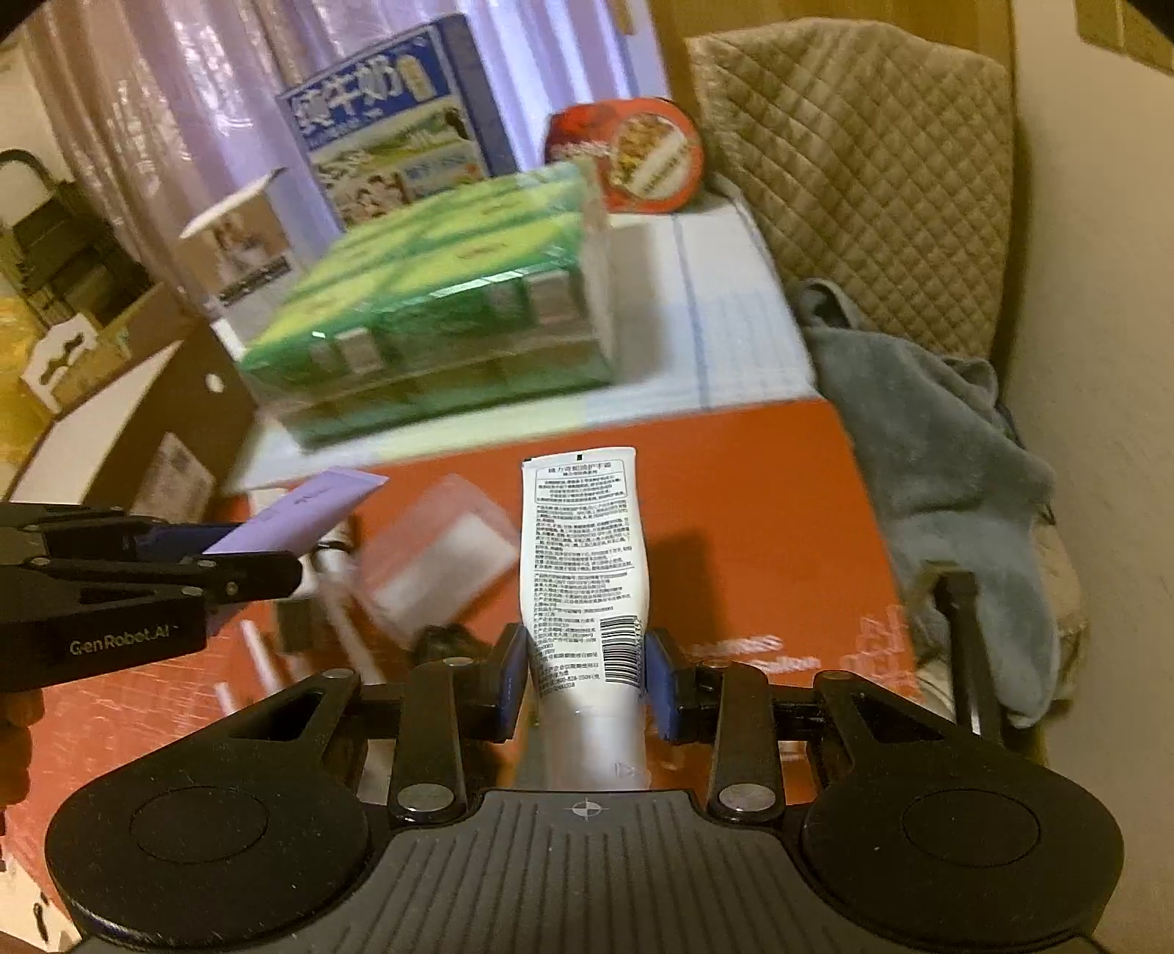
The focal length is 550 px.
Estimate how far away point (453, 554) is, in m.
0.299
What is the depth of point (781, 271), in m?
0.601
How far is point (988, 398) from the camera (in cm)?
62.5
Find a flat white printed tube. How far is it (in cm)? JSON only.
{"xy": [584, 558], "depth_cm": 16.7}
